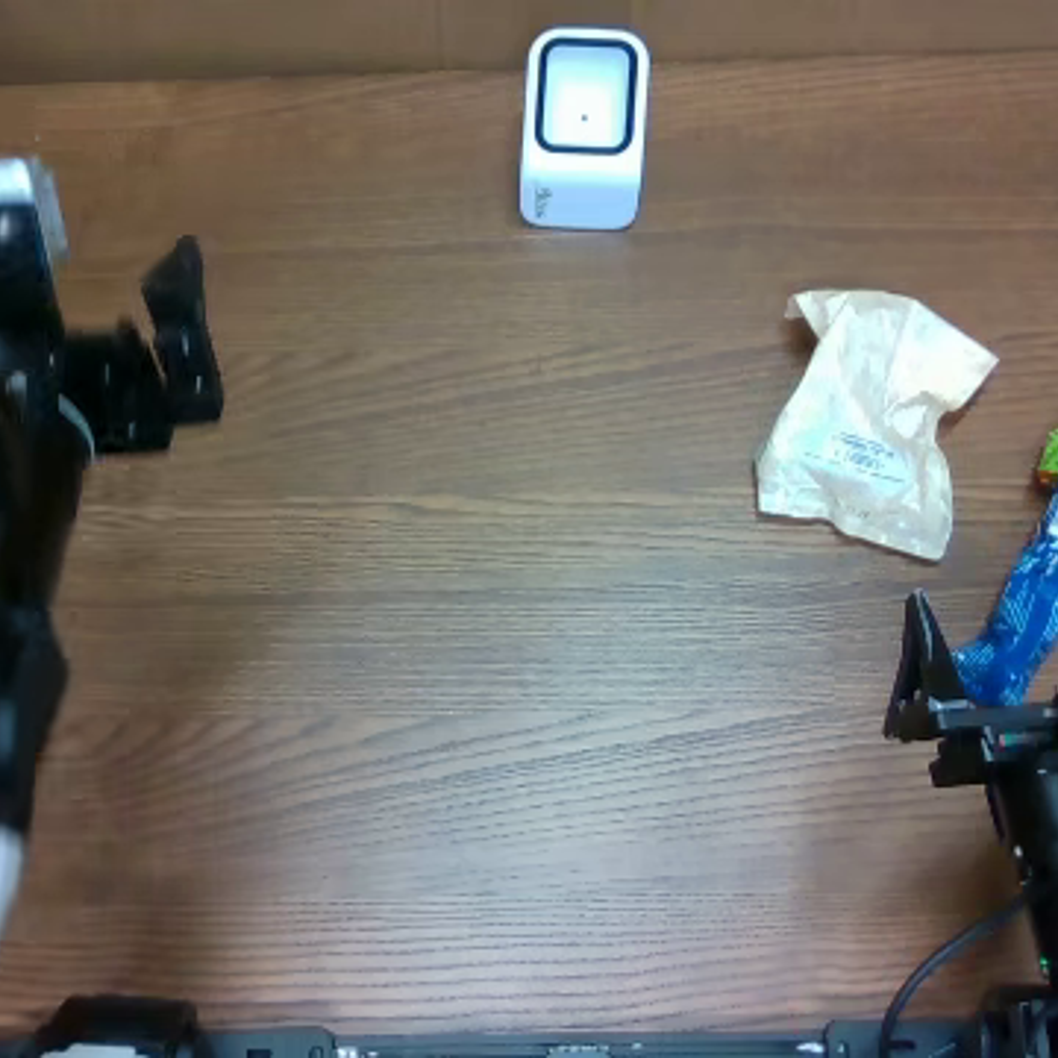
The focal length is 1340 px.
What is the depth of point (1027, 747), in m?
0.673
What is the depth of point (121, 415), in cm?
57.2
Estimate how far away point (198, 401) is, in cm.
59.3
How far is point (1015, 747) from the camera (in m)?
0.673
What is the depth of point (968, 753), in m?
0.679
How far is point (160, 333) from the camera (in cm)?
57.2
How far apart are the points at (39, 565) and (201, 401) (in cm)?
12.5
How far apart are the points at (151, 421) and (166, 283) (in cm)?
5.9
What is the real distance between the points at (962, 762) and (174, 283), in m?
0.455
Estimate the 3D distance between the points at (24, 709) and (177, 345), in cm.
18.0
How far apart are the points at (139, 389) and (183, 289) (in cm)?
4.5
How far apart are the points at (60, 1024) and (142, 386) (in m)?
0.347
